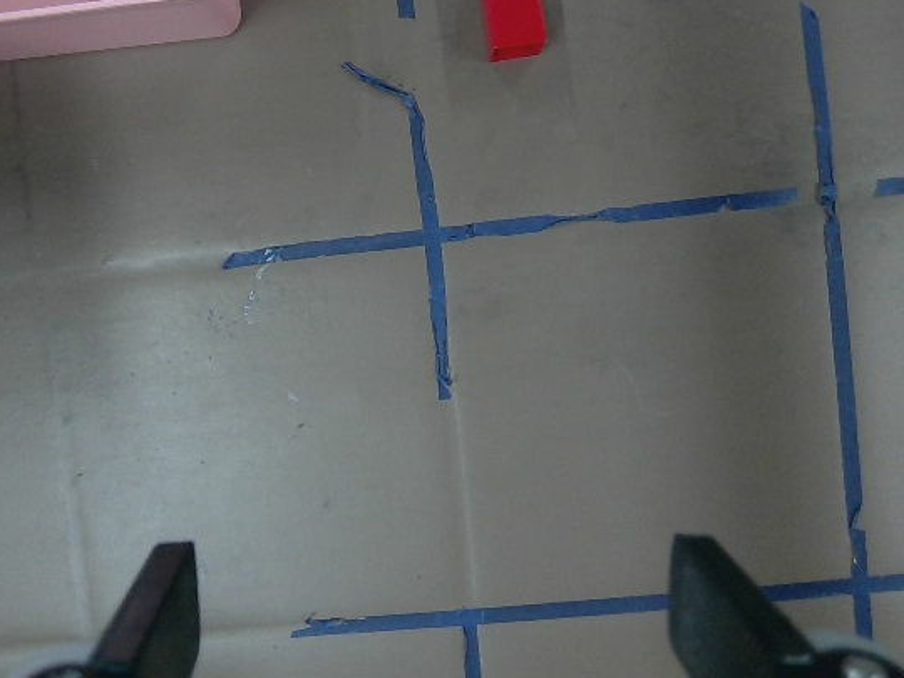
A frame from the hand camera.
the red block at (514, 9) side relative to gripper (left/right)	Right.
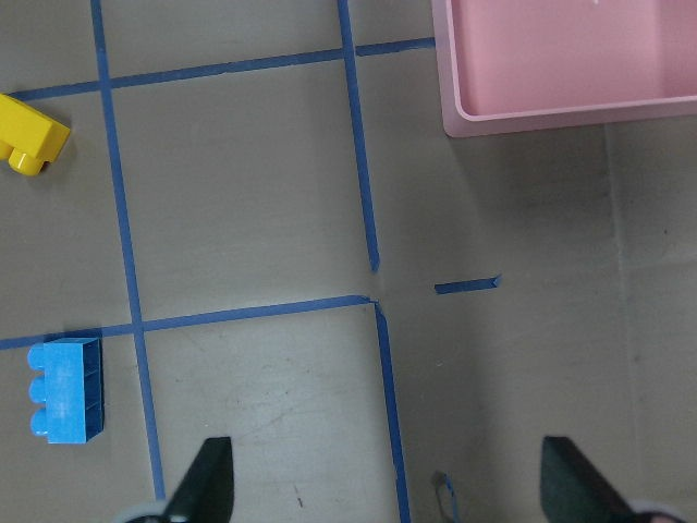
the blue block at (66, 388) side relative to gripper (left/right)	Left.
